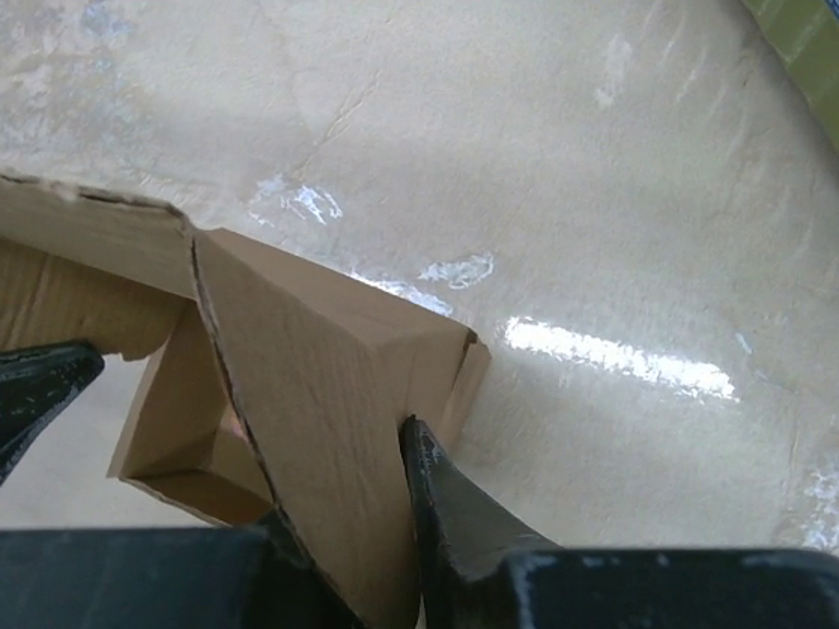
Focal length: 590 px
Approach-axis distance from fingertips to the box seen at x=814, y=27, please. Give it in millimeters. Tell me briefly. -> The approach-axis offset between the TCP and the box seen at x=814, y=27 is 119 mm.
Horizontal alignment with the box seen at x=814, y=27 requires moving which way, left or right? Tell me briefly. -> The lateral correction needed for the box seen at x=814, y=27 is to the right.
